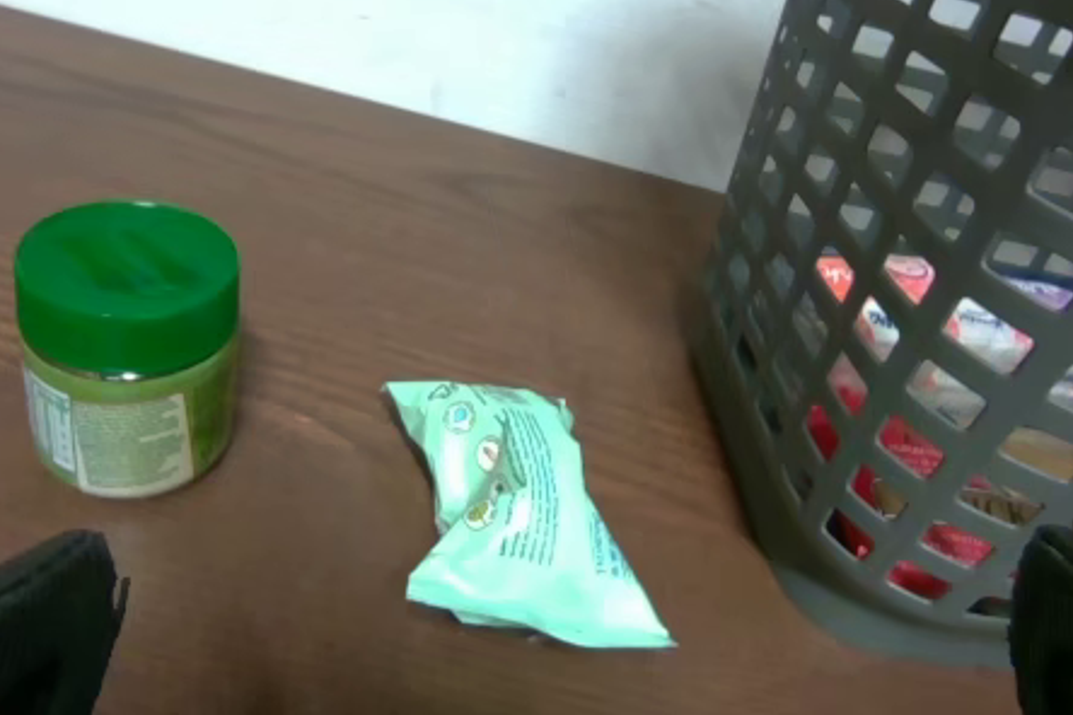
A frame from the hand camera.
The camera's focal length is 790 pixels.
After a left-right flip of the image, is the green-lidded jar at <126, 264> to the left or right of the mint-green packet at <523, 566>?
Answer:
right
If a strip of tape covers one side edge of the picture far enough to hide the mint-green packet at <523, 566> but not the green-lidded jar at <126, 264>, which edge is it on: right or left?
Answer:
right
